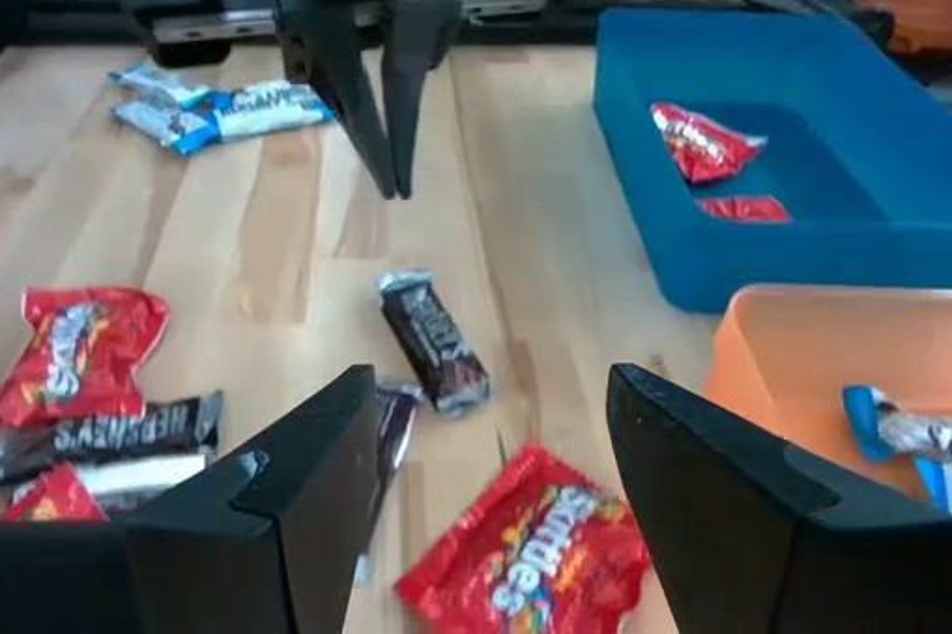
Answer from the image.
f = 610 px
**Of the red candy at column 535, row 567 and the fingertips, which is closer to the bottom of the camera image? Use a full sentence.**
The red candy at column 535, row 567 is nearer the bottom of the camera image than the fingertips.

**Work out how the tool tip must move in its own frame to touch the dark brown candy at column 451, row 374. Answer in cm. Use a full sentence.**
The fingertips will meet the dark brown candy at column 451, row 374 after a gripper-frame move of 1.1 cm left, 7.3 cm down and 14.4 cm forward.

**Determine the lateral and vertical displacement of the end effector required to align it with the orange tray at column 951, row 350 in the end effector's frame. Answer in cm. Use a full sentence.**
To line the gripper up with the orange tray at column 951, row 350 in its own frame, it should move 20.5 cm right and 5.9 cm down.

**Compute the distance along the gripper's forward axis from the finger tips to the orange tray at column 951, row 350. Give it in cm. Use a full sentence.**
Only counting the approach direction, the orange tray at column 951, row 350 is forward of the fingertip plane by 14.0 cm.

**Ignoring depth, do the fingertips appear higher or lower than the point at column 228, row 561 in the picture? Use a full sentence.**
The fingertips are higher in the picture.

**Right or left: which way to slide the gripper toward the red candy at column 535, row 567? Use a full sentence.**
To line up with the red candy at column 535, row 567, the gripper must shift right.

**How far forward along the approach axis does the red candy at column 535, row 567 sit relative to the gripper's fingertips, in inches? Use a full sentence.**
The remaining forward travel before the fingers are even with the red candy at column 535, row 567 is 2.7 in.

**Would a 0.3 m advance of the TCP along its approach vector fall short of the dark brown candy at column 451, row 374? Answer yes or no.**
No

